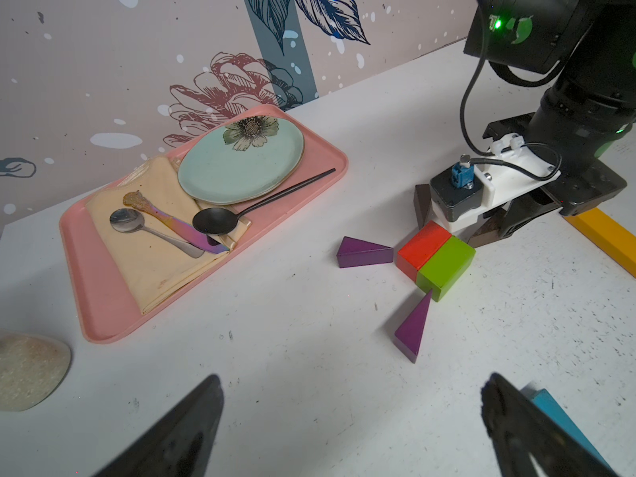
Relative to the TCP, is the red block off to the right?
a: No
b: Yes
b

Relative to the TCP, is the pink tray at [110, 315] off to the right?
a: No
b: Yes
a

Relative to the TCP, is the yellow bar off to the right?
a: No
b: Yes
b

How far does the arm still need to advance before the fingertips are even with the pink tray?
a: 35 centimeters
b: 17 centimeters
c: 49 centimeters
d: 25 centimeters
b

Find the distance between the red block and the camera.
a: 30 centimeters
b: 57 centimeters
a

